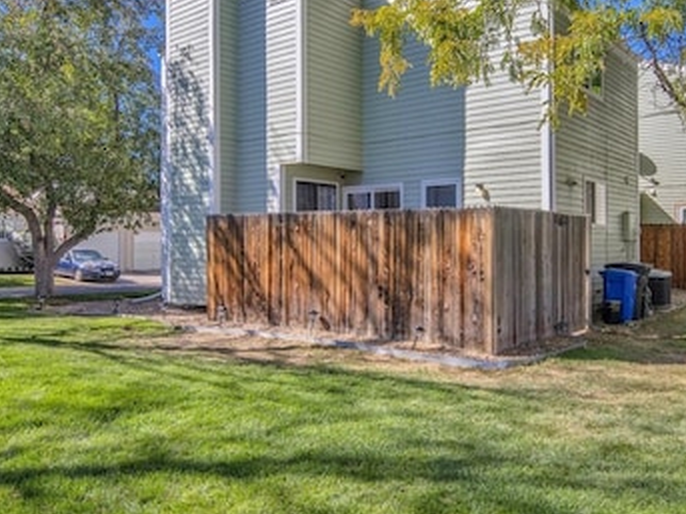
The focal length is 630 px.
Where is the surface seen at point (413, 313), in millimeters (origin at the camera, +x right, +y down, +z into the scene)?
(857, 655, 7582)

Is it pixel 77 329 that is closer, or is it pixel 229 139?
pixel 77 329

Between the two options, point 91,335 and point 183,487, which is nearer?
point 183,487

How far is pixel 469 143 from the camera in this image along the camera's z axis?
1006cm

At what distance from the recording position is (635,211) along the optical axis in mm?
12401

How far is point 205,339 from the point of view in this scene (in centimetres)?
866

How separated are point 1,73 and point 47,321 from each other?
17.4 ft

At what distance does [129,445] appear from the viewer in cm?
443

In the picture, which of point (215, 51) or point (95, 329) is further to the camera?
point (215, 51)

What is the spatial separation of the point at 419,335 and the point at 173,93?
7485mm

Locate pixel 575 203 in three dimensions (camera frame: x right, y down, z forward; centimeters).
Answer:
(380, -89, 993)

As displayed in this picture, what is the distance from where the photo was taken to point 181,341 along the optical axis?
8.50 m

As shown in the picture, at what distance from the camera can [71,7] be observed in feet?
46.5

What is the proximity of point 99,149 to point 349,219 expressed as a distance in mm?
7411

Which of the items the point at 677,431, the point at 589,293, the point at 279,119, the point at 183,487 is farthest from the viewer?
the point at 279,119

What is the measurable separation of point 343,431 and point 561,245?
4.69 meters

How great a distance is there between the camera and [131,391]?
5774 millimetres

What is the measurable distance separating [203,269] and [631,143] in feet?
28.9

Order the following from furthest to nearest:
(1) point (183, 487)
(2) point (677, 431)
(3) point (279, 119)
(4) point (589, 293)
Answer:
1. (3) point (279, 119)
2. (4) point (589, 293)
3. (2) point (677, 431)
4. (1) point (183, 487)

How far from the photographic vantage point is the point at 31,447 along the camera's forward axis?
4.45 m

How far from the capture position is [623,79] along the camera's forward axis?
1193 centimetres

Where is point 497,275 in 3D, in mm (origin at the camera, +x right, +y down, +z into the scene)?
(1709, 190, 6852)

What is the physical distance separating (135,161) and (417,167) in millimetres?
6481
